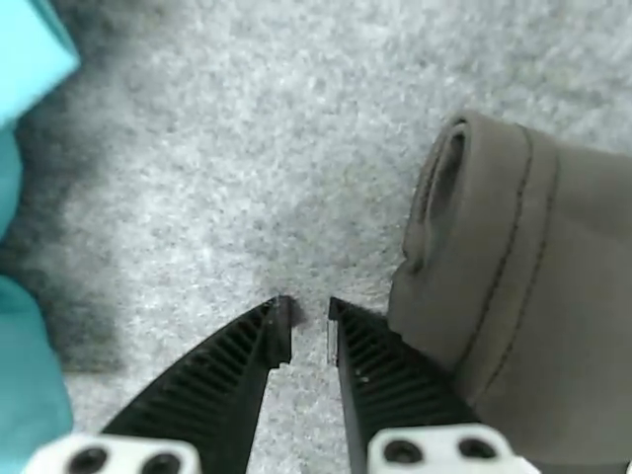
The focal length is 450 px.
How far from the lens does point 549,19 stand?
94mm

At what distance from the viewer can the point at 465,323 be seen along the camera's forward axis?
9.5 cm

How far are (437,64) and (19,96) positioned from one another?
0.266ft

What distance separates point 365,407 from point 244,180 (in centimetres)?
5.7

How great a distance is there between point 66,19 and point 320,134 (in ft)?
0.192

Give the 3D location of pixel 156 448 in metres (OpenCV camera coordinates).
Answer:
(-0.024, 0.034, 0.072)

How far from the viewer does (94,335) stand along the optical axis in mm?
123

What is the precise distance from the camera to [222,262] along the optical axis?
115 mm

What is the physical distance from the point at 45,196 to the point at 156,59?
4.3 cm

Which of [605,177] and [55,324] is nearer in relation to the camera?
[605,177]

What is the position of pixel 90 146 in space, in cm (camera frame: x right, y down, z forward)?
(-5.0, -2.0, 10.4)

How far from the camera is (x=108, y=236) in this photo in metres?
0.112

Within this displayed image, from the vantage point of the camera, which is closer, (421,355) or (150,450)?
(150,450)

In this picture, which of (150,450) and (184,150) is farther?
(184,150)

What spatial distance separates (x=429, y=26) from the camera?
3.72 inches

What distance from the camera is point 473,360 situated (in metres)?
0.096

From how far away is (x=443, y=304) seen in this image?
3.70 inches

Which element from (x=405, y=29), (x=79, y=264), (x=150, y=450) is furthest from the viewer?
(x=79, y=264)

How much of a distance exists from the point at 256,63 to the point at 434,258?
0.056 meters

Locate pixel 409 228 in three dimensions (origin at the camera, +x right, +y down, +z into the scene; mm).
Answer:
(25, -1, 108)

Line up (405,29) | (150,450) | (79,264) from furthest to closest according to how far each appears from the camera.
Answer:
(79,264) → (405,29) → (150,450)

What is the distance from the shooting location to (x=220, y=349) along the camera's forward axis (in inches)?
3.94

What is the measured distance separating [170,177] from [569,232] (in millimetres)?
88
